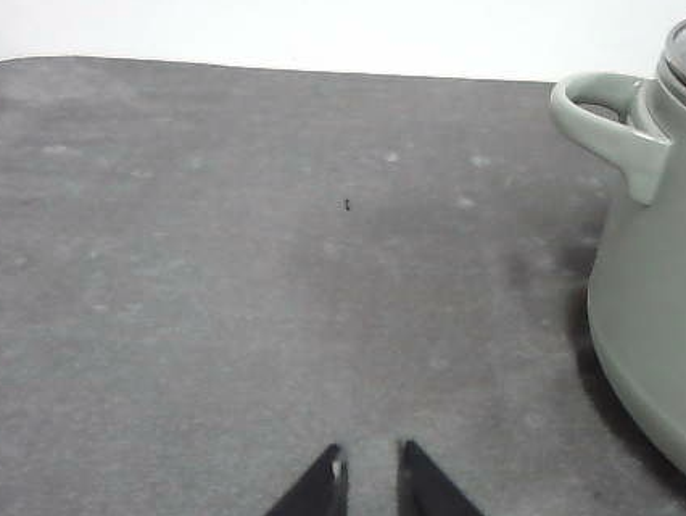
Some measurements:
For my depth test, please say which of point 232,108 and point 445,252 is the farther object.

Point 232,108.

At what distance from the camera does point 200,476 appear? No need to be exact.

275 mm.

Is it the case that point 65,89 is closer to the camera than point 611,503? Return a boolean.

False

